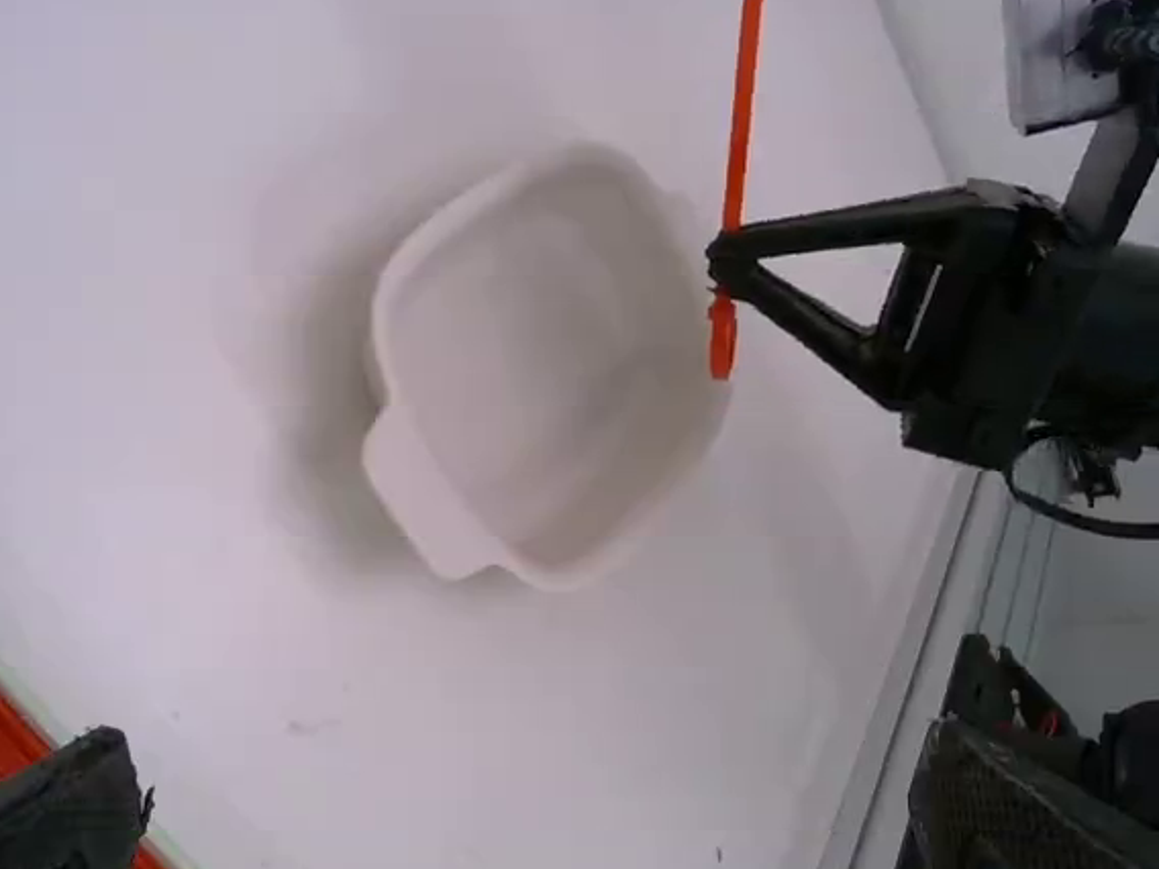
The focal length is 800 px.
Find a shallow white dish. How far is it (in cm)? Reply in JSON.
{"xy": [549, 390], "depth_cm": 35.6}
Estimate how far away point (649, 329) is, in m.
0.399
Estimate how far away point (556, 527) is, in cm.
33.9
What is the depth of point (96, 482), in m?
0.229
